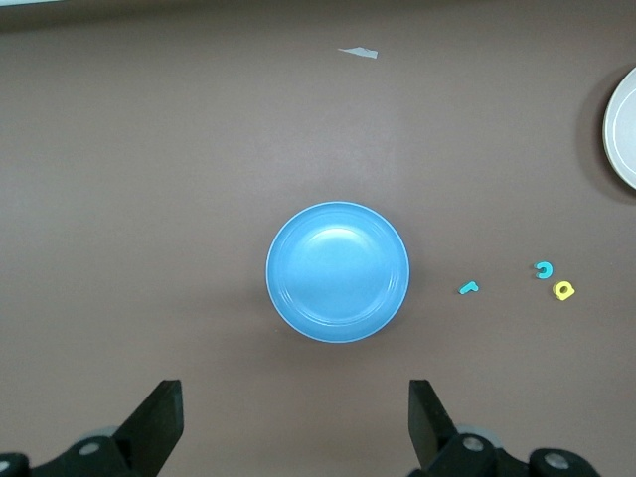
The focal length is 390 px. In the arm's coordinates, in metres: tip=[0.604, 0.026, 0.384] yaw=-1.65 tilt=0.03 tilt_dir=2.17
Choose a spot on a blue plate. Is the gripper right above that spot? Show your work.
Blue plate: at (338, 271)
Spot straight below the gripper: (320, 258)
Gap right in the image ≈ 0.025 m
Gap up in the image ≈ -0.020 m
Image right, in the arm's axes = (cos(yaw), sin(yaw)) = (cos(-1.65), sin(-1.65)) = (-0.079, -0.997)
Image up, in the arm's axes = (-sin(yaw), cos(yaw)) = (0.997, -0.079)
Move = gap right × image right + gap up × image up = 0.025 × (-0.079, -0.997) + (-0.020) × (0.997, -0.079) = (-0.022, -0.023) m
New position = tip + move = (0.604, 0.026) + (-0.022, -0.023) = (0.582, 0.003) m
Length of the move = √((-0.022)² + (-0.023)²) = 0.032 m
Lined up (within 0.02 m)? 0.032 ≥ 0.02, so no
